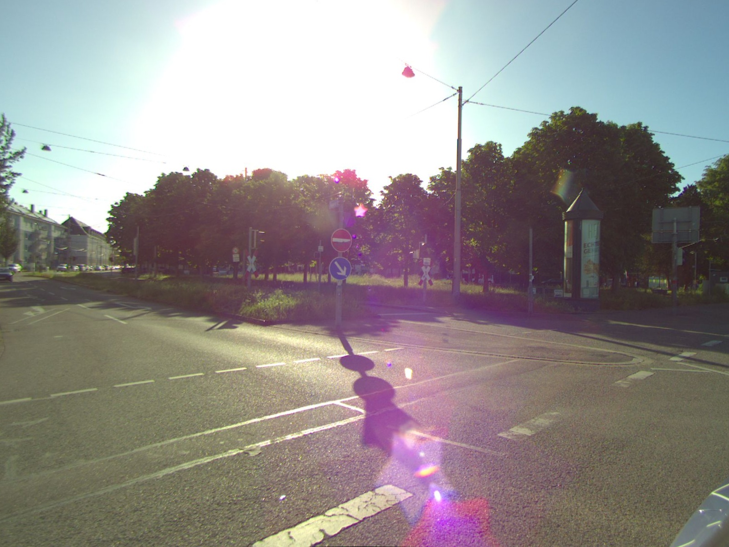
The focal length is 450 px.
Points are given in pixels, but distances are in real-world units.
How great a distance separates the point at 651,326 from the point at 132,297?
2262 centimetres

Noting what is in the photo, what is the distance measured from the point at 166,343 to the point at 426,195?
906 inches

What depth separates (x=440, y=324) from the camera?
13451 millimetres

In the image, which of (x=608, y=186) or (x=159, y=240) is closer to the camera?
(x=608, y=186)

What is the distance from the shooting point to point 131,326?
474 inches

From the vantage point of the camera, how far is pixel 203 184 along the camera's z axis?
4913 cm

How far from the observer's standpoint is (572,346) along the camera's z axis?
934 centimetres

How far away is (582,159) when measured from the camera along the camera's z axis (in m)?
28.7

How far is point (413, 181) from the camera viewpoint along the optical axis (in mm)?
37371

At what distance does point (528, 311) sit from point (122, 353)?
622 inches

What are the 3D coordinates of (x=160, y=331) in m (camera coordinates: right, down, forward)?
(-5.04, 1.38, 11.14)

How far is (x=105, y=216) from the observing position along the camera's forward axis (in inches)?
2698

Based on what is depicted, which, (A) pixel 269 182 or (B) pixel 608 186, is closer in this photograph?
(B) pixel 608 186

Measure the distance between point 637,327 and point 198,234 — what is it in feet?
127

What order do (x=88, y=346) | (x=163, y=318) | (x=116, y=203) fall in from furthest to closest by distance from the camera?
(x=116, y=203), (x=163, y=318), (x=88, y=346)

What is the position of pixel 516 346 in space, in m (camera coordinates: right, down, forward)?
(3.15, 1.44, 9.37)

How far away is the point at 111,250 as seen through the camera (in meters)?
77.8

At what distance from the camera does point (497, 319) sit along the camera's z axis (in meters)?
15.9

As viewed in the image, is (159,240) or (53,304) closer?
(53,304)

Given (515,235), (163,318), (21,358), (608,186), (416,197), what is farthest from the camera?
(515,235)

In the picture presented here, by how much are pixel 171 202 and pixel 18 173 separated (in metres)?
38.0

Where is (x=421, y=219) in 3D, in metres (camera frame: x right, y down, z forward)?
(3.61, -3.32, 28.66)

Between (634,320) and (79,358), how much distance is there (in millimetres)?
17353
